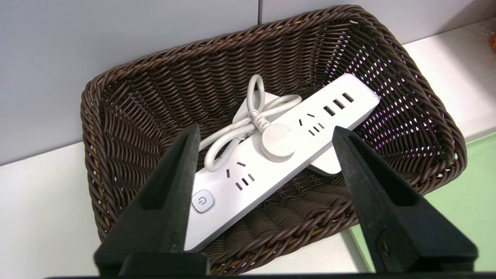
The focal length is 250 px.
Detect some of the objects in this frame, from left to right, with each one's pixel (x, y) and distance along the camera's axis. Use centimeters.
1. brown wicker basket: [131, 112]; 26.0 cm
2. white power strip: [221, 198]; 19.9 cm
3. green mat: [467, 202]; 28.1 cm

